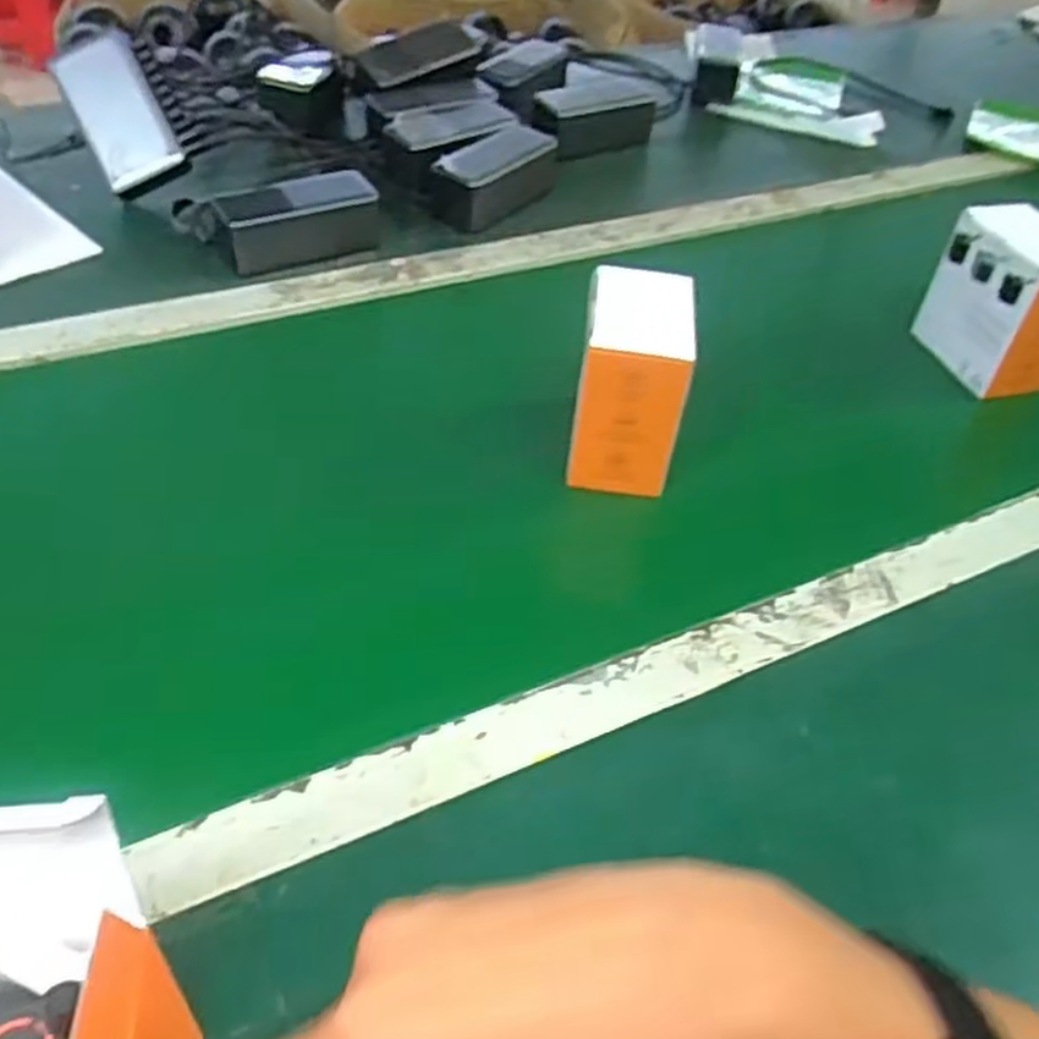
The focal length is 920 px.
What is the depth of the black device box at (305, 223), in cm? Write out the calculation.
Edges: (224, 234), (380, 200)
Actual size ≈ 13.6 cm
Size in the image = √((380 - 224)² + (234 - 200)²) = 160 px
Depth = focal length · actual size / size in the image = 920 · 13.6 / 160 = 78.2 cm
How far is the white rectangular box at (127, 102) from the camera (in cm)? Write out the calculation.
Edges: (84, 42), (153, 180)
Actual size ≈ 13.7 cm
Size in the image = √((153 - 84)² + (180 - 42)²) = 154 px
Depth = focal length · actual size / size in the image = 920 · 13.7 / 154 = 81.8 cm
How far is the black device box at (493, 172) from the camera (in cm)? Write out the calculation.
Edges: (431, 207), (557, 149)
Actual size ≈ 13.1 cm
Size in the image = √((557 - 431)² + (207 - 149)²) = 139 px
Depth = focal length · actual size / size in the image = 920 · 13.1 / 139 = 86.7 cm
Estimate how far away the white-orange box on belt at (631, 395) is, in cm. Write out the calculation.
Edges: (651, 270), (622, 495)
Actual size ≈ 15.1 cm
Size in the image = √((651 - 622)² + (495 - 270)²) = 227 px
Depth = focal length · actual size / size in the image = 920 · 15.1 / 227 = 61.2 cm
